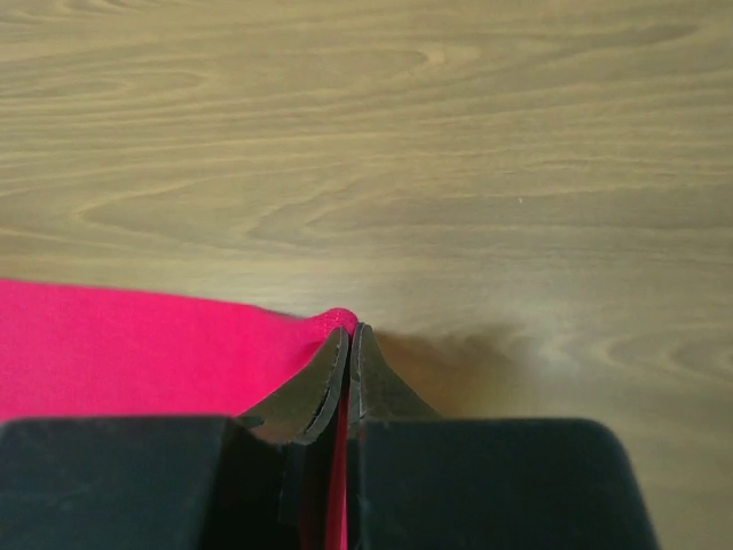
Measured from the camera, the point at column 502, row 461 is 3.2 cm away.
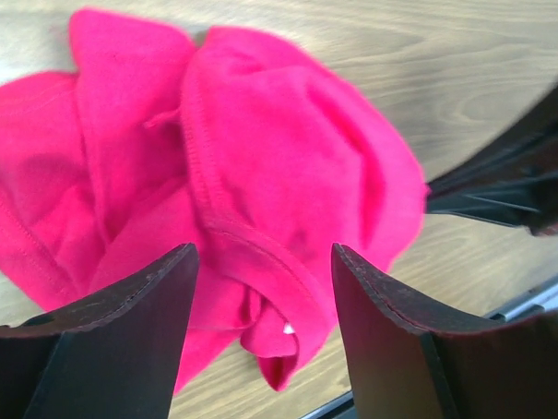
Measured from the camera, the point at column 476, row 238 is 41.9 cm away.
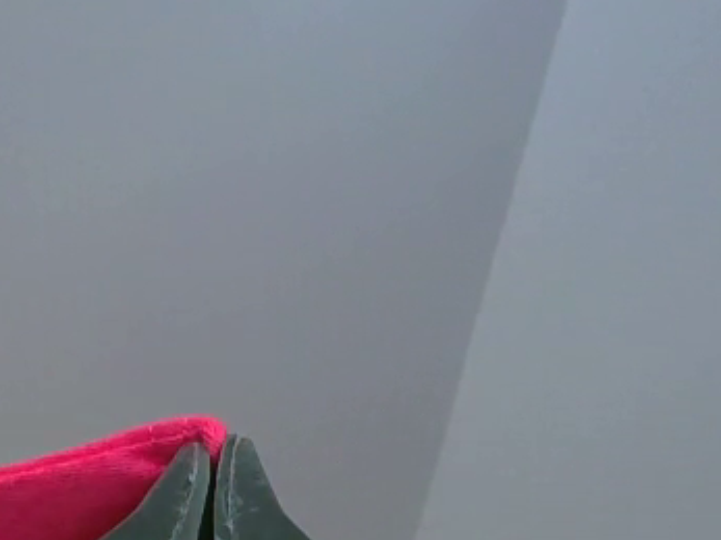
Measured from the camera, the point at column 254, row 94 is 65.5 cm away.
